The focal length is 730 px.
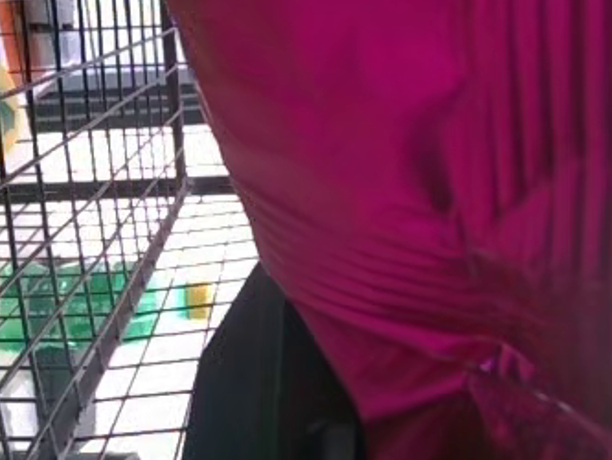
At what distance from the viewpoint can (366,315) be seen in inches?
2.59

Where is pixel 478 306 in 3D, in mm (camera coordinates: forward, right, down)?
(62, 15, 6)

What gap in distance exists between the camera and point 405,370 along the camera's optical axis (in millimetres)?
66

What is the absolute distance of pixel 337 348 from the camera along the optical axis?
67mm

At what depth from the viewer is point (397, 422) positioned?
0.07 meters

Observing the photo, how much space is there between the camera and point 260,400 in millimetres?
68

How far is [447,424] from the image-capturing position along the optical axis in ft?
0.22

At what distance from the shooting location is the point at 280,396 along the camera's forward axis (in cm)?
6.7

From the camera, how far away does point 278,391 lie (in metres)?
0.07

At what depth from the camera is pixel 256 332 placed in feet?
0.24

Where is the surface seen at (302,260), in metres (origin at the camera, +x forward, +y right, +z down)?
(0.069, 0.000, 0.003)
